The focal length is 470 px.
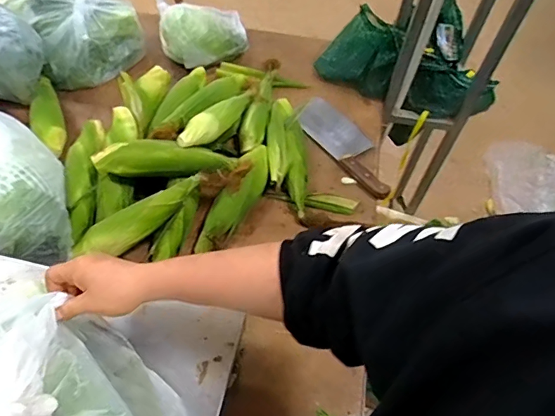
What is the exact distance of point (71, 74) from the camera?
1.011 m

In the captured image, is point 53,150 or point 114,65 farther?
point 114,65

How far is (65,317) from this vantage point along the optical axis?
0.547 metres

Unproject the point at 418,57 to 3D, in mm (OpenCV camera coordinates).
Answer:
(309, -330, 1029)

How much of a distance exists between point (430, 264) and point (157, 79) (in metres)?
0.801

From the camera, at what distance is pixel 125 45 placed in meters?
1.040

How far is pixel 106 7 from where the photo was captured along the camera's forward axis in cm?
98.6

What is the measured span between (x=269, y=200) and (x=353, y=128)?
25.8 cm

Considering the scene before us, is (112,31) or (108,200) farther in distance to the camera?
(112,31)

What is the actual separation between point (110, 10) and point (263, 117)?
0.406 m

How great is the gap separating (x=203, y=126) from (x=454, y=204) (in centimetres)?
138.3

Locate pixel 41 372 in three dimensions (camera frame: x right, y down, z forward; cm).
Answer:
(-24.9, 17.3, 49.2)

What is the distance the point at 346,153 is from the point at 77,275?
60.3 cm

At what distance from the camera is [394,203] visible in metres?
1.591

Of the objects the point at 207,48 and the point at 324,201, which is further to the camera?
the point at 207,48

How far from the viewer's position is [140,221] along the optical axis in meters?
0.796

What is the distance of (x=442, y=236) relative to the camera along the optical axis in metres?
0.339

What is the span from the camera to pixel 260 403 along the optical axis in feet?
2.367

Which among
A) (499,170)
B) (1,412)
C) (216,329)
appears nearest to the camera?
(1,412)

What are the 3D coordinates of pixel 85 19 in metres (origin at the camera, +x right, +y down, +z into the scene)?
(-0.398, -0.391, 0.966)

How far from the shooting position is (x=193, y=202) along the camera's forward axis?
2.817ft

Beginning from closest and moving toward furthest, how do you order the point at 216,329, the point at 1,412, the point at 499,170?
the point at 1,412 < the point at 216,329 < the point at 499,170

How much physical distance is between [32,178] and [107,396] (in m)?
0.443
